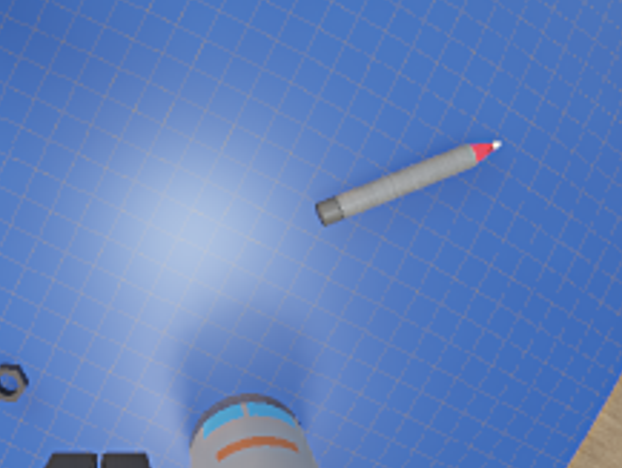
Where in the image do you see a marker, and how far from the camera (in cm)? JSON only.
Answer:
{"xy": [402, 182], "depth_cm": 39.7}

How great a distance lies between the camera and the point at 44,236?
376 millimetres

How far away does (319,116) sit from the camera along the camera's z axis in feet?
1.300

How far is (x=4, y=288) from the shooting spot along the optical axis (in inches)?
14.76

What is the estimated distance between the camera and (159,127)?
380 millimetres

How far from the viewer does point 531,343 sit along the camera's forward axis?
0.442 metres

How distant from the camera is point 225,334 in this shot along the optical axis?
403 mm

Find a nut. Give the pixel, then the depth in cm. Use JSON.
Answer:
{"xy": [1, 391], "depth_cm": 37.5}

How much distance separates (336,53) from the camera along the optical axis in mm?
393
